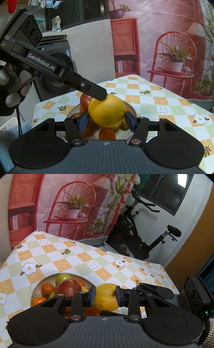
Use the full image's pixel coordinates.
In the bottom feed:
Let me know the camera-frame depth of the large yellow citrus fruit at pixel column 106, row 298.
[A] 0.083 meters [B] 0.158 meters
[B] 0.158 meters
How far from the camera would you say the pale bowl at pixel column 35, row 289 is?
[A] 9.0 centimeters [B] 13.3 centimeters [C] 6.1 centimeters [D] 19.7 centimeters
[D] 19.7 centimeters
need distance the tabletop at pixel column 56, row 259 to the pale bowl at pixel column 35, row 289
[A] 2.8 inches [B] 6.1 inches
[B] 6.1 inches
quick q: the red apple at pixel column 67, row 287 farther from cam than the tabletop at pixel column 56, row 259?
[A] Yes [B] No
[B] No
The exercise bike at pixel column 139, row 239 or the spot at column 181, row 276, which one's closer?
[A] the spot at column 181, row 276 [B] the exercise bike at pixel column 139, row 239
[A] the spot at column 181, row 276
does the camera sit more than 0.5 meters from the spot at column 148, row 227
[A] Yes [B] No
[A] Yes
